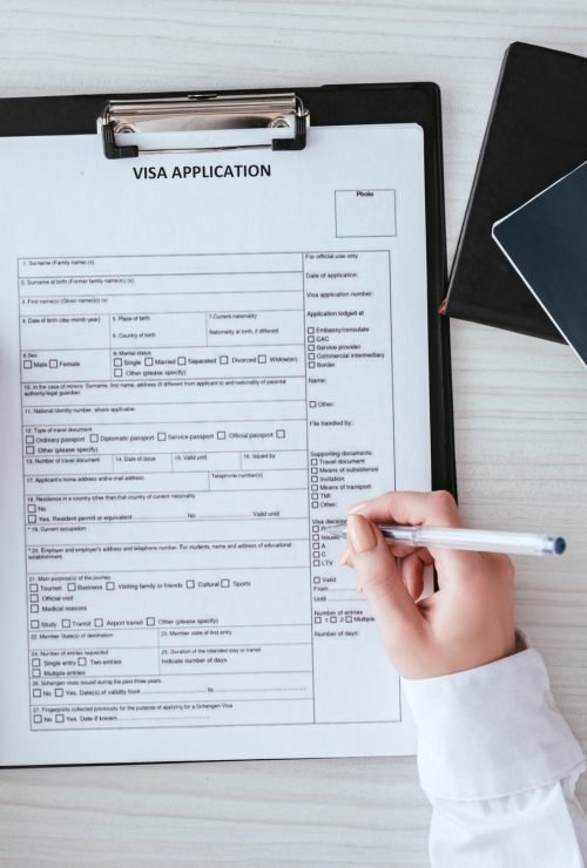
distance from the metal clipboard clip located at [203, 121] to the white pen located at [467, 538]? about 25.2 centimetres
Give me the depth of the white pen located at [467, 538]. about 56.4 centimetres
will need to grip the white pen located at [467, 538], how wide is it about 0.8 centimetres
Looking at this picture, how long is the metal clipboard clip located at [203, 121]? about 10.5 centimetres
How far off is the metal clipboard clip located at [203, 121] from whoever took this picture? about 65.5 centimetres
